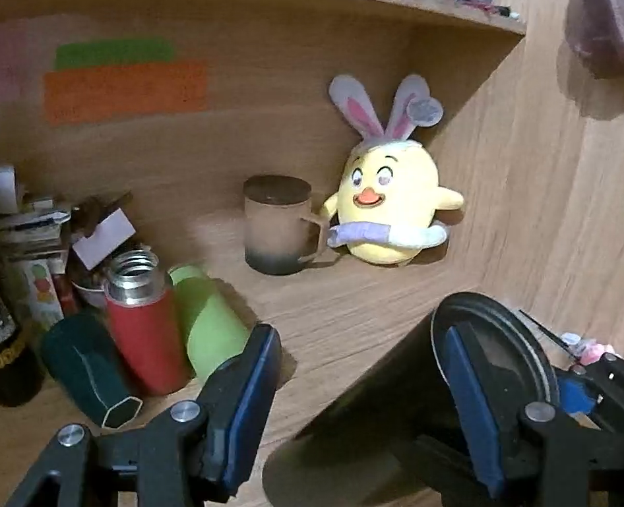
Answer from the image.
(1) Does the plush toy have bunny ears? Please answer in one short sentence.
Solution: Yes, the plush toy has bunny ears.
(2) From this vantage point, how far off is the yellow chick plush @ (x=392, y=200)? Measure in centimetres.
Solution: 52.8cm
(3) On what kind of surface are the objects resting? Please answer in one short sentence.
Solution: The objects are resting on a light wood-grain surface.
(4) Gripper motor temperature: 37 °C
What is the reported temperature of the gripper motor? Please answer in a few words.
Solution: 37 °C
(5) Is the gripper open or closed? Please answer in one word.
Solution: Open
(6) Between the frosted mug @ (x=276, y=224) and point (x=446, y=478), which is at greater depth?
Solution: The frosted mug @ (x=276, y=224)
